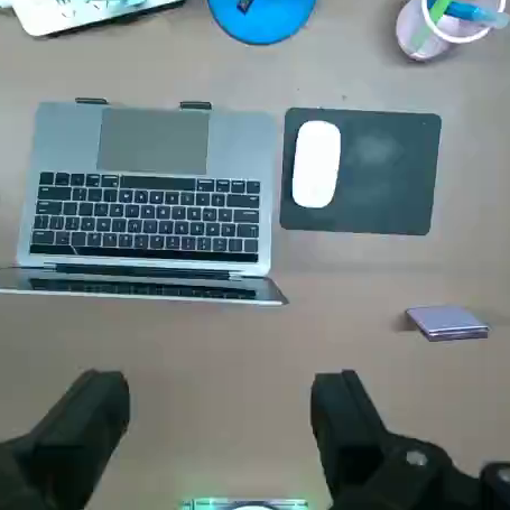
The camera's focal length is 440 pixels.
The width of the white mouse is 6 cm.
The depth of the white power strip is 52 cm.
In the real scene, the silver laptop @ (151, 196) and the white power strip @ (101, 1) are separated by 24 cm, point to point.
From the lens, the silver laptop is about 53 cm away.
